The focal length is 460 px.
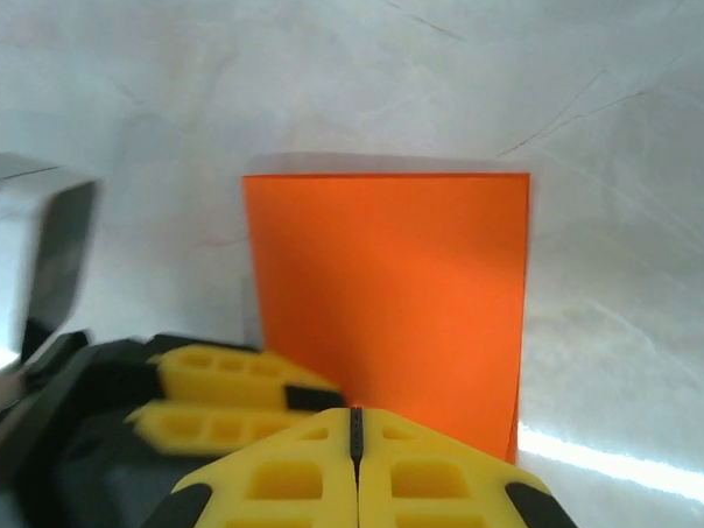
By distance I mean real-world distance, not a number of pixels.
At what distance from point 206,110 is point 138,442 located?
4.53 inches

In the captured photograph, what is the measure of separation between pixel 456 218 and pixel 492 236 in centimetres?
1.1

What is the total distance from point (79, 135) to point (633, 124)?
231 mm

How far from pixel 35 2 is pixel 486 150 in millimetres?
232

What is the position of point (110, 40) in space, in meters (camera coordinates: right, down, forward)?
(-0.102, -0.094, 0.190)

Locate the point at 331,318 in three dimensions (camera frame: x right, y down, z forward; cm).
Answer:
(-0.7, 1.8, 15.5)

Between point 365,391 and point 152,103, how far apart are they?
141mm

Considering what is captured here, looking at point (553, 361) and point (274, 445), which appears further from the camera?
point (553, 361)

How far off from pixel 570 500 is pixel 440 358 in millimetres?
51

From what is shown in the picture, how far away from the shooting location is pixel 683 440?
10.5 centimetres

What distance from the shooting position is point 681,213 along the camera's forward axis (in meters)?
0.095

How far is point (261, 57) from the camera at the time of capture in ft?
0.483

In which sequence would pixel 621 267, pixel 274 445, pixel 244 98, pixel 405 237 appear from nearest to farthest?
pixel 274 445 < pixel 621 267 < pixel 405 237 < pixel 244 98

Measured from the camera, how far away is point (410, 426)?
0.081 m

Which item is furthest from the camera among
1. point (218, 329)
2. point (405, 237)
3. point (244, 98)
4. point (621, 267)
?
point (218, 329)

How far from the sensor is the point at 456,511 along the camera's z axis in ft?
0.187

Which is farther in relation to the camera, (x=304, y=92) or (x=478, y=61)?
(x=304, y=92)

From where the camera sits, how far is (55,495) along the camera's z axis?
0.106 metres

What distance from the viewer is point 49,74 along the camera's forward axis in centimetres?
22.3

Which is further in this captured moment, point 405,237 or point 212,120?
point 212,120

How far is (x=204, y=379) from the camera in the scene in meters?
0.146

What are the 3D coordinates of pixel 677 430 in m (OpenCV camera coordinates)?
(0.075, 0.038, 0.105)

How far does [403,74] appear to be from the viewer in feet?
0.399
